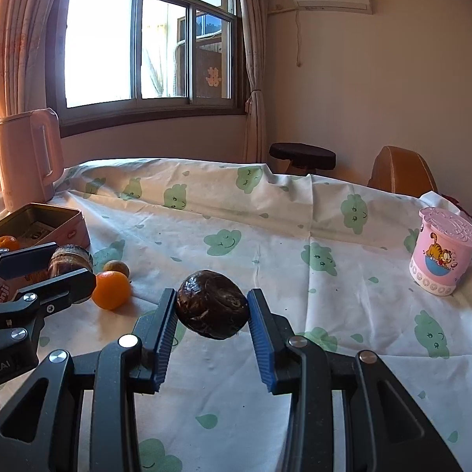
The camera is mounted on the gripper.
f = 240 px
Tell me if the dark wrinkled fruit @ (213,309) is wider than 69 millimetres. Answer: no
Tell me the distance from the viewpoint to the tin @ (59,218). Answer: 31.2 centimetres
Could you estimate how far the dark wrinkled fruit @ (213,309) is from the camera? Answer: 9.9 centimetres
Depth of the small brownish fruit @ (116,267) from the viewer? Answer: 22.8 centimetres
